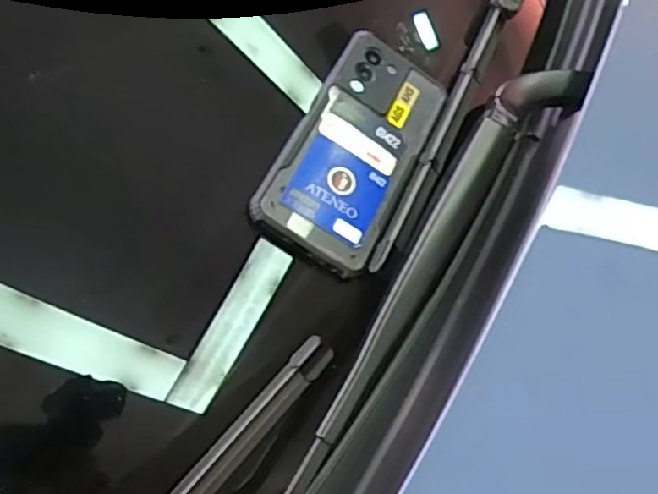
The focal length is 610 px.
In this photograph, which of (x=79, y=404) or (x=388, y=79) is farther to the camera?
(x=79, y=404)

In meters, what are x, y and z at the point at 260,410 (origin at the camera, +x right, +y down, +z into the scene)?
(-0.036, 0.085, 0.317)

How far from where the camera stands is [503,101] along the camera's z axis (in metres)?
0.420

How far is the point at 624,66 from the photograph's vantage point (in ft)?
5.026

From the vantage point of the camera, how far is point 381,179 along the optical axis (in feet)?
1.275

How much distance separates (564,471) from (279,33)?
1202mm

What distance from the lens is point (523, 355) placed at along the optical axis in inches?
49.71

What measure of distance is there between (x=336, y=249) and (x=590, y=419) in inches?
45.91

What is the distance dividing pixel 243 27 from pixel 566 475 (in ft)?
4.145

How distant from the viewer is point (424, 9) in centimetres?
159.6

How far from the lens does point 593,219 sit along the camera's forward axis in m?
1.552

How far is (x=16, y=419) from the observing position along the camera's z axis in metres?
1.138

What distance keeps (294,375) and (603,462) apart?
1.238m

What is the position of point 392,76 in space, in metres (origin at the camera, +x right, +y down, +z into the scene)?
(0.044, -0.116, 0.418)

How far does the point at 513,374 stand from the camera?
48.61 inches

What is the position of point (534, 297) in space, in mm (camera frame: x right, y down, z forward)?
(498, 122, 1485)

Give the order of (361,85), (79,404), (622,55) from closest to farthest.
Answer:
(361,85), (79,404), (622,55)

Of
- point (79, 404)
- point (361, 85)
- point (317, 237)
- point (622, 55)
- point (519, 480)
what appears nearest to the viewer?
point (317, 237)

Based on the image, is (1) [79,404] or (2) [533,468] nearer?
(1) [79,404]

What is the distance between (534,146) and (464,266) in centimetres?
12.2

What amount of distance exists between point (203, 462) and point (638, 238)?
4.996 ft

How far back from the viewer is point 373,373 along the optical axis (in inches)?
14.04

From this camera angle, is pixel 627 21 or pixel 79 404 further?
pixel 627 21
